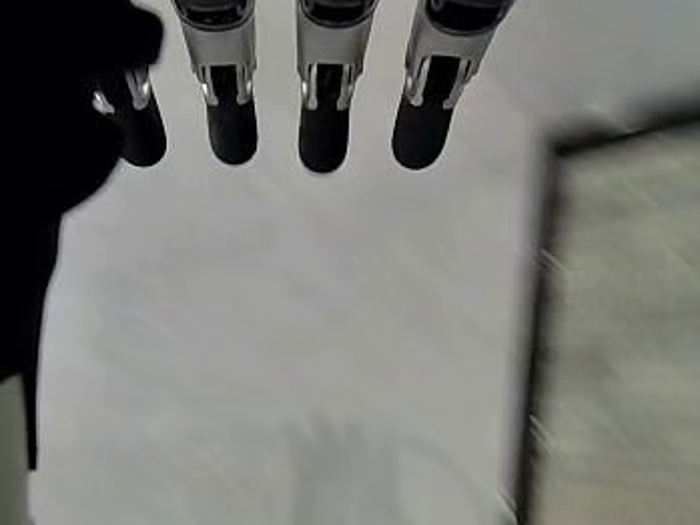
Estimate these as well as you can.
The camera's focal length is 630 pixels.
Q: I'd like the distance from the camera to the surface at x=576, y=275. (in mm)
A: 816 mm.
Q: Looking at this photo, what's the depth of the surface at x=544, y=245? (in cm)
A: Approximately 83.1 cm.
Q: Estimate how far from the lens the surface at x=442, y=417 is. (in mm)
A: The camera is 627 mm from the surface at x=442, y=417.
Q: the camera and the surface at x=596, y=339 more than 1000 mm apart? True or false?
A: false
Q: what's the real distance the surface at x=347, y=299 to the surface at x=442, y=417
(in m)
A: That's roughly 0.174 m.
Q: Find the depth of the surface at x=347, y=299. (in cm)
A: About 54.1 cm.
